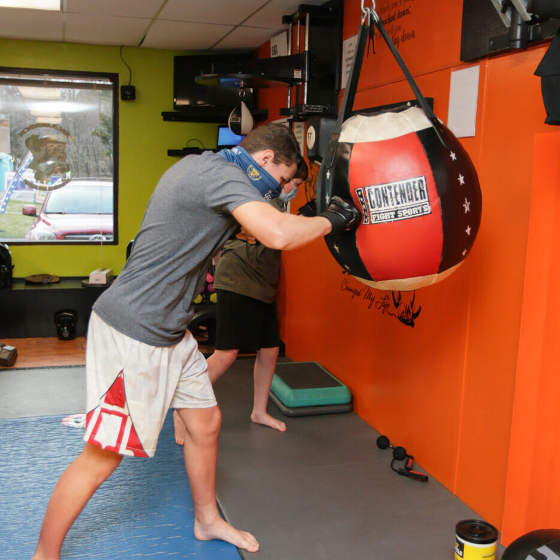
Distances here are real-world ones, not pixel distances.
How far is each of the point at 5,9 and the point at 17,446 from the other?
317cm

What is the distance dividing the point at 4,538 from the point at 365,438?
177 centimetres

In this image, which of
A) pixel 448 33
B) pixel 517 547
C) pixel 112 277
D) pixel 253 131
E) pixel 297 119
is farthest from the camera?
pixel 112 277

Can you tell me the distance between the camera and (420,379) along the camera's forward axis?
2.93m

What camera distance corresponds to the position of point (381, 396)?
131 inches

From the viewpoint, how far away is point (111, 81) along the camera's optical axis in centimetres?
578

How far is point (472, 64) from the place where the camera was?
252 centimetres

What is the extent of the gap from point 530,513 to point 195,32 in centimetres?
431

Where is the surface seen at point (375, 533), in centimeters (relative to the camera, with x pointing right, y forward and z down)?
(36, 237, 96)

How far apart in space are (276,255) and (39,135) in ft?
11.0

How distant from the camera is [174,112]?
5840mm

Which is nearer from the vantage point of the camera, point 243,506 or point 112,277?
point 243,506

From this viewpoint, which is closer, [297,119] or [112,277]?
[297,119]

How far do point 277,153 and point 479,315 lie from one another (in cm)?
107

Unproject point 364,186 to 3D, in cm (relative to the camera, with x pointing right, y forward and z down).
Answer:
(25, 185, -28)

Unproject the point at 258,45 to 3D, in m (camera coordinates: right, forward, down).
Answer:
(-0.19, 5.44, -2.04)

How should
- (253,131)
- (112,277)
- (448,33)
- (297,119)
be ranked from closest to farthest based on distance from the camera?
(253,131) < (448,33) < (297,119) < (112,277)

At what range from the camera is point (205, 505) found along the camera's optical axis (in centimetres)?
228

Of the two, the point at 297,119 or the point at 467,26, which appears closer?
the point at 467,26

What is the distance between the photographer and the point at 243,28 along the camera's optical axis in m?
4.80

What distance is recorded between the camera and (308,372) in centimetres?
393

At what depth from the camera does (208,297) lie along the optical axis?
5.27 meters

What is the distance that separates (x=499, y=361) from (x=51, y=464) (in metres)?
2.02
